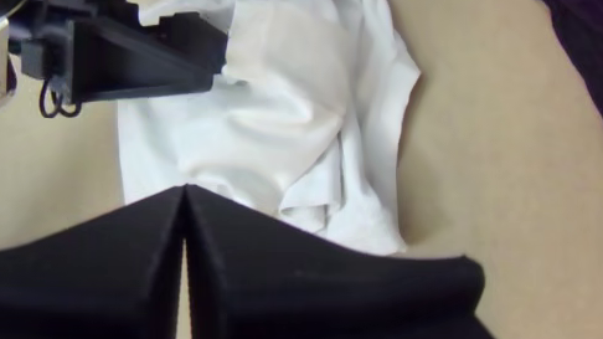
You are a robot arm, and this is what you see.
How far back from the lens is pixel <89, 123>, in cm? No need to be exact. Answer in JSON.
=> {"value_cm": 46}
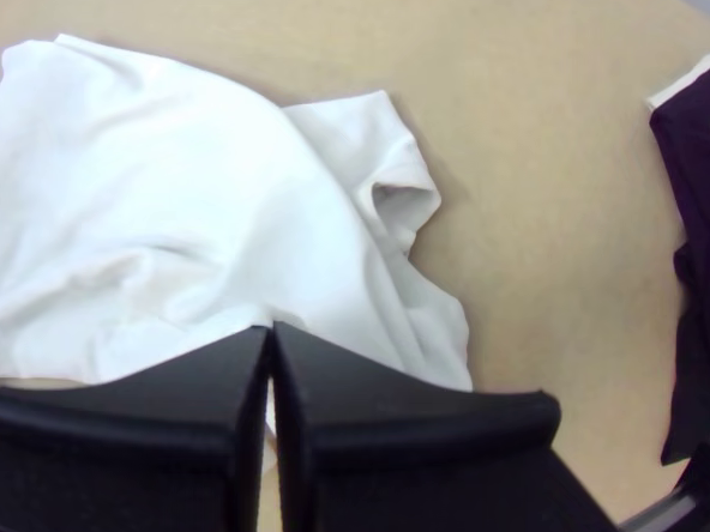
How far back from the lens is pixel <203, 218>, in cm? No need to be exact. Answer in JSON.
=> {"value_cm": 26}
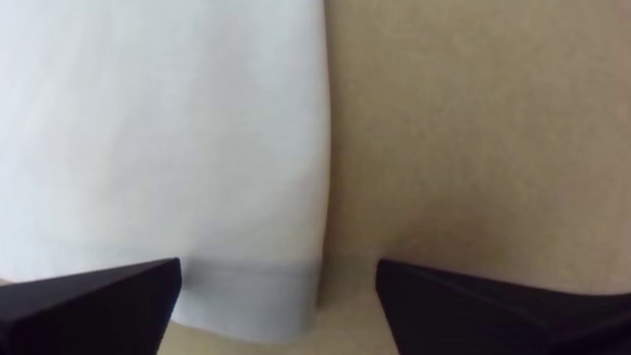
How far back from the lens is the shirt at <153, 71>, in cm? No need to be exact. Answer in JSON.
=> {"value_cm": 12}
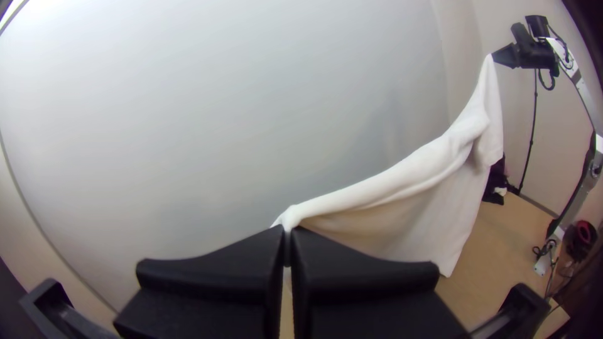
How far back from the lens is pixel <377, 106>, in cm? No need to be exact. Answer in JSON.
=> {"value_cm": 71}
